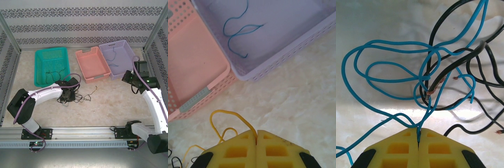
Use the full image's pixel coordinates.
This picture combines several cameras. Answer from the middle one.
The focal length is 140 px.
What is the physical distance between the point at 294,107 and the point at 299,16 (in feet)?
0.729

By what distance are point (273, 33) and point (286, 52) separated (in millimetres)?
127

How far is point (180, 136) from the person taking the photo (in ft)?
1.224

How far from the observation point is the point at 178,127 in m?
0.381

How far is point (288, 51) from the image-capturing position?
0.246 metres

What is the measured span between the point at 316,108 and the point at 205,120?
0.893ft

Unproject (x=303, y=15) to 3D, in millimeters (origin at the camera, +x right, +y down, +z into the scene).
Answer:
(126, -168, 333)

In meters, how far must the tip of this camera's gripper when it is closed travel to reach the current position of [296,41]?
0.201

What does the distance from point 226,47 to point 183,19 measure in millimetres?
204

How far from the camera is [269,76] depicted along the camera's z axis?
33.1 cm

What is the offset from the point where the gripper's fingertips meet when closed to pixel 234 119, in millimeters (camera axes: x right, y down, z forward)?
(-45, 51, 242)

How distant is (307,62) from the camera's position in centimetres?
31.0

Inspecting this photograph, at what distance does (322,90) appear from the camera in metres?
0.287

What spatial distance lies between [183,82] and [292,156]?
1.332 feet

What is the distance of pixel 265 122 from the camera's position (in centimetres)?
31.0

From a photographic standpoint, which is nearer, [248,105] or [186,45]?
[248,105]

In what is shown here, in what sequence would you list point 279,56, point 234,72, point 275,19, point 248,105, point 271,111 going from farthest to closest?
point 275,19 → point 248,105 → point 271,111 → point 234,72 → point 279,56

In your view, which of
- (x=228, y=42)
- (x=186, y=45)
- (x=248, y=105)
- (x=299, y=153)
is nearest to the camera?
(x=299, y=153)

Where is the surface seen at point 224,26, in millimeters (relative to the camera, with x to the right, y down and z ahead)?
(-79, -167, 401)

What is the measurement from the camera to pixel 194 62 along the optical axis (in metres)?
0.406

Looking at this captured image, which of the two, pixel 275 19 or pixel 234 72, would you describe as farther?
pixel 275 19

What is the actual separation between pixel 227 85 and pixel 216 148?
0.279m

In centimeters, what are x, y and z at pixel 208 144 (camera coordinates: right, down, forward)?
(-10.8, 15.1, 34.2)

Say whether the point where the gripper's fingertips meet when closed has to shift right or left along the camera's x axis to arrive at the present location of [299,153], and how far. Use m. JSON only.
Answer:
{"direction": "right", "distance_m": 0.018}

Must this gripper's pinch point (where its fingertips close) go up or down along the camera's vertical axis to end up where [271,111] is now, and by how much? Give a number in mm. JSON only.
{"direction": "down", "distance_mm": 26}

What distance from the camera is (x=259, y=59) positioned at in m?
0.345

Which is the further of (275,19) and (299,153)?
(275,19)
